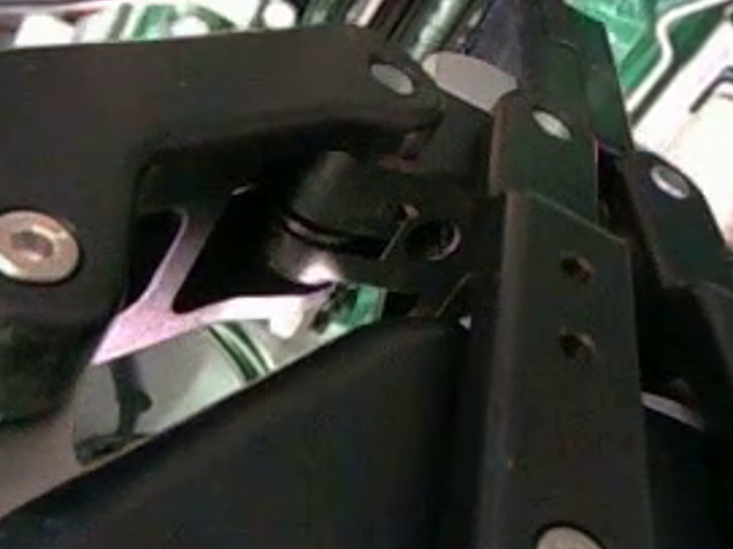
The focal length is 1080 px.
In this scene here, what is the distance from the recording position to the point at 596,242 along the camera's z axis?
9.8 centimetres

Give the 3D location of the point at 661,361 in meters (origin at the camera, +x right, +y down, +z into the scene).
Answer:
(0.028, 0.008, 0.102)

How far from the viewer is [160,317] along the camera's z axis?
10.4 centimetres

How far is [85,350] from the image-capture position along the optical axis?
76 mm

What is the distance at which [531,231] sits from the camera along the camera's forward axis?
9.5 cm

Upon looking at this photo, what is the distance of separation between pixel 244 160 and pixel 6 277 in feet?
0.106

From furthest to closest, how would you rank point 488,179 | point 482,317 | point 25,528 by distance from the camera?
point 488,179 → point 482,317 → point 25,528

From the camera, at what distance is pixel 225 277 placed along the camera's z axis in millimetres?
109

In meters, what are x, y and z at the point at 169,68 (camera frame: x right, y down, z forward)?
(-0.018, -0.019, 0.099)

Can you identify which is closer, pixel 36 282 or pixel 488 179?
pixel 36 282

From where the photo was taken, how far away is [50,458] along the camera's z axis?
0.250 ft

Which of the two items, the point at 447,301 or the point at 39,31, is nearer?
the point at 447,301

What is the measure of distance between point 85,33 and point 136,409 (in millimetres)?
116

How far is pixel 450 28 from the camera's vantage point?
20.1cm

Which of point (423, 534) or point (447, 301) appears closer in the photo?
point (423, 534)

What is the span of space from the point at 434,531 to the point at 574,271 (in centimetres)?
3.0

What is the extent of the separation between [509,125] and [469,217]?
1.3cm

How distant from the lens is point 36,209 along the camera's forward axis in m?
0.078

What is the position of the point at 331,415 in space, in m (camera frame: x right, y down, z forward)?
(-0.002, 0.010, 0.078)

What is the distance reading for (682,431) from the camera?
0.092 meters

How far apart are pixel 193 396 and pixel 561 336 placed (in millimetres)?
224

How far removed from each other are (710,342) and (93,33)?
0.554 feet

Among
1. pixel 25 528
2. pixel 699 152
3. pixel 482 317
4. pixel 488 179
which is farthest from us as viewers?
pixel 699 152
